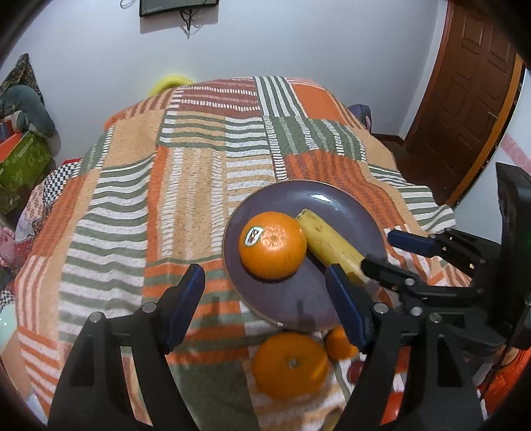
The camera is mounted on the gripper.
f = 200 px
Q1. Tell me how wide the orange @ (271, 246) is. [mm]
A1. Around 66 millimeters, I'd say.

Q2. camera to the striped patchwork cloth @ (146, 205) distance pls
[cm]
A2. Somewhere near 24.1 centimeters.

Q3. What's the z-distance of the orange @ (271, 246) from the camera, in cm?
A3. 18.2 centimeters.

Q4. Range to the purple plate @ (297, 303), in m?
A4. The purple plate @ (297, 303) sits about 0.193 meters away.

